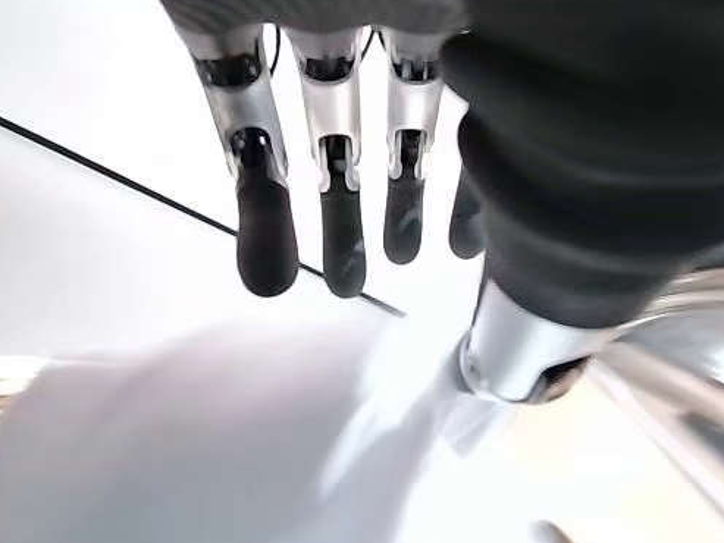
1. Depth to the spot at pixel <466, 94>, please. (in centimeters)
Around 7.0 cm.
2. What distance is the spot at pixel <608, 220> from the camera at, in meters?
Close to 0.072 m.
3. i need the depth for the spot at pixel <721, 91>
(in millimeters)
Roughly 49 mm.
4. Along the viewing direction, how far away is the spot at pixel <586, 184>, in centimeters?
6.9 cm, roughly.
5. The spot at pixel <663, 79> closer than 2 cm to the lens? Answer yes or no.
No.
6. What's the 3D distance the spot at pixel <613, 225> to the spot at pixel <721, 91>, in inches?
Estimated: 1.0 in.
